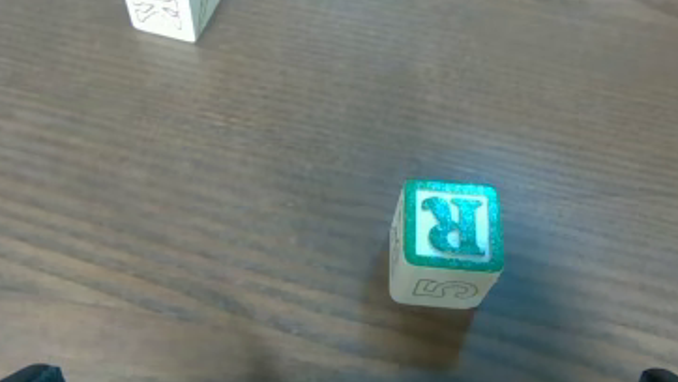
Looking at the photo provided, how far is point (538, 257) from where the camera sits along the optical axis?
21.5 cm

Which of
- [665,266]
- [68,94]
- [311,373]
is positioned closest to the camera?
[311,373]

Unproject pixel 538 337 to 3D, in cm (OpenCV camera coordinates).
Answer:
(6.6, 4.8, 20.0)

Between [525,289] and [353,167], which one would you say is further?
[353,167]

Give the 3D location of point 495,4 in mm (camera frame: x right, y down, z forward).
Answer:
(72, -86, 280)

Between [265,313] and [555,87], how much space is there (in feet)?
0.505

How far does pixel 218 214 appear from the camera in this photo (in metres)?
0.216

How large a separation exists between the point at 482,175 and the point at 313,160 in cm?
6.4

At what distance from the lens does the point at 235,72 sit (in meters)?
0.249

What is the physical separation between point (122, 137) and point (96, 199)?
27 mm

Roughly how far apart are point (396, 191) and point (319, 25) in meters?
0.089

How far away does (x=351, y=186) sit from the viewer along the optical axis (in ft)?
0.739

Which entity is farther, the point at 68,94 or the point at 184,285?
the point at 68,94

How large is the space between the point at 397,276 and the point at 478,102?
94 millimetres

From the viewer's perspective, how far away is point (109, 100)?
0.238m

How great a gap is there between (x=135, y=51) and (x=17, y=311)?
0.114 meters

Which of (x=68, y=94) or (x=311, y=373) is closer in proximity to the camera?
(x=311, y=373)

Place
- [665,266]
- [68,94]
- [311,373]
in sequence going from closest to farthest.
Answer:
[311,373] < [665,266] < [68,94]

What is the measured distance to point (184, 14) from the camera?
0.242 m

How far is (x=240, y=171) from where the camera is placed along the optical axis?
0.740 ft

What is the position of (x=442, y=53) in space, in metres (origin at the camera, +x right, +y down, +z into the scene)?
(0.045, -0.060, 0.262)

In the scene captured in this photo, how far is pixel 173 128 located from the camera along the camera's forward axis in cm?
23.3

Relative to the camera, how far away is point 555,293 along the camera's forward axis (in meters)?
0.208
